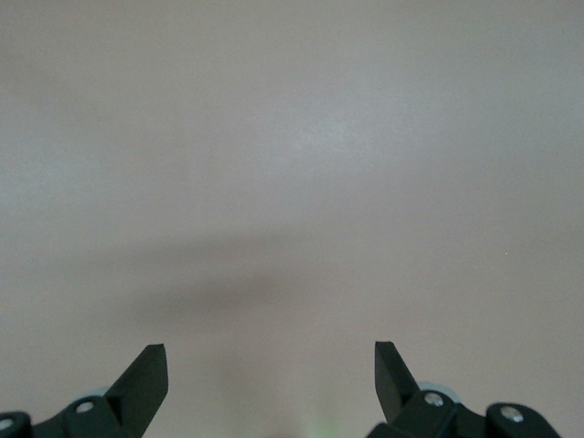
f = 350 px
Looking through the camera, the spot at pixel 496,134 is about 0.631 m away.
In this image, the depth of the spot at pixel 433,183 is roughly 0.641 m.
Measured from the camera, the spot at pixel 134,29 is 0.606 m away.
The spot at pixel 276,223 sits 0.647 m from the camera.
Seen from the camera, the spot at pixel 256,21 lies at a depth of 0.606 m.
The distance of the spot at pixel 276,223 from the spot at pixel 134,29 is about 0.417 m.
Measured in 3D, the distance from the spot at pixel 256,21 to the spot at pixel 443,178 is 0.430 m.
